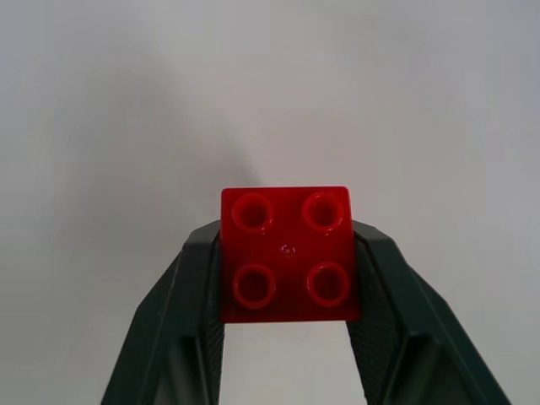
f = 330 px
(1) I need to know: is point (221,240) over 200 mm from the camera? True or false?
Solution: false
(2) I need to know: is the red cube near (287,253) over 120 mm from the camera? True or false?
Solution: false
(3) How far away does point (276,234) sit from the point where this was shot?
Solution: 78 mm
